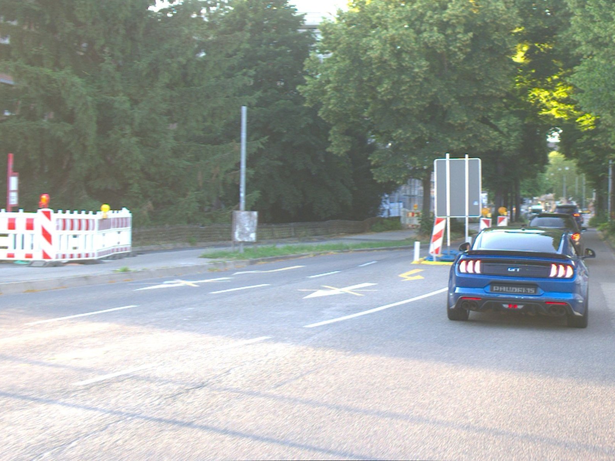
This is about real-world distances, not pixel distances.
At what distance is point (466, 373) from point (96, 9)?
31.6 meters

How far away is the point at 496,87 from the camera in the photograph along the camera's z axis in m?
53.6

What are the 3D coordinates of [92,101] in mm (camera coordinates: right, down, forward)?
(-6347, -3780, 38981)

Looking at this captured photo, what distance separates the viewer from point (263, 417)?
31.5ft

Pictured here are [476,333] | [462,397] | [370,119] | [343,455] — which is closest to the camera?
[343,455]

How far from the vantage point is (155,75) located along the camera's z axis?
42.7m

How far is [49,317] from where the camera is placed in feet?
56.0

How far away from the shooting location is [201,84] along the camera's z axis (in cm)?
4712

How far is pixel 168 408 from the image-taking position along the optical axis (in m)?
9.85

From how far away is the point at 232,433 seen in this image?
8.81 meters

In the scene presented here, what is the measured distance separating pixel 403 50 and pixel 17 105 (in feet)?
50.5

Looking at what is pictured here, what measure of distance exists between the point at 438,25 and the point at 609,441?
44.4 m

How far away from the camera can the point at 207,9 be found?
43.4m

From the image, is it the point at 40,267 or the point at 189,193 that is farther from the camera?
the point at 189,193

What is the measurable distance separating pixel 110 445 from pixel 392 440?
1882 mm

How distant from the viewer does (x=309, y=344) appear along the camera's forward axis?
14.7 meters

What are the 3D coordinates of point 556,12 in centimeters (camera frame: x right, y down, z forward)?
(1178, -1021, 6198)

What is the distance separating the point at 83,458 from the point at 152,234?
29.7 metres

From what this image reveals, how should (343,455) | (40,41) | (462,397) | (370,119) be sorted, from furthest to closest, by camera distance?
(370,119) → (40,41) → (462,397) → (343,455)

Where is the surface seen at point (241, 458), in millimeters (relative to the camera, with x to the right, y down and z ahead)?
(-402, 1384, 8068)

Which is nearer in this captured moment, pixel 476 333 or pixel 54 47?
pixel 476 333

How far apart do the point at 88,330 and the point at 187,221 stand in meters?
26.9

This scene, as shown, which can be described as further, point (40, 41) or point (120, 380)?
point (40, 41)
